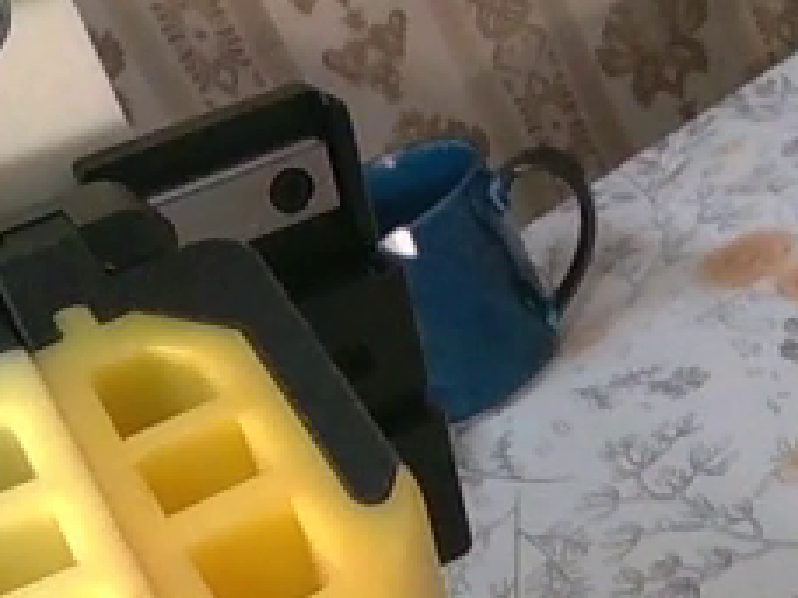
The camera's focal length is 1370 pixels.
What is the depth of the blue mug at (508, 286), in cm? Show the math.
Physical span ≈ 9.4 cm
Endpoints: (459, 140), (538, 372)
Span in pixels = √((538 - 459)² + (372 - 140)²) = 245 px
Distance from the camera = focal length × physical span / span in pixels = 1370 × 9.4 / 245 = 52.6 cm
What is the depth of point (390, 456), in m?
0.12
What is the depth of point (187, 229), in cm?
16.9
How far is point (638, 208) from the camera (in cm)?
61.0
